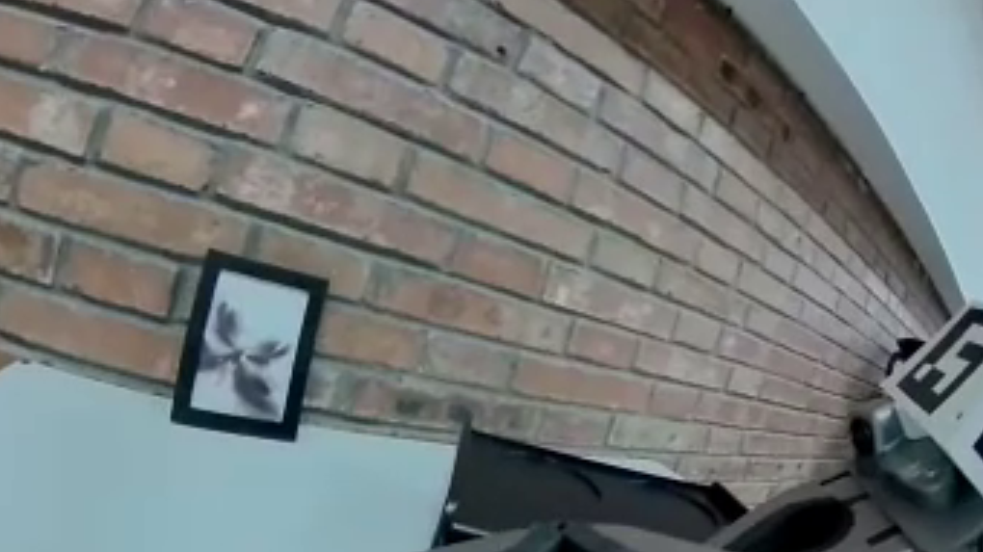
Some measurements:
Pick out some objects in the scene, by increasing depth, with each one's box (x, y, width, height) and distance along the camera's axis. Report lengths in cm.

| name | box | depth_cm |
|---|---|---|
| black tray | [434, 425, 312, 121] | 27.2 |
| black picture frame | [171, 251, 156, 191] | 32.3 |

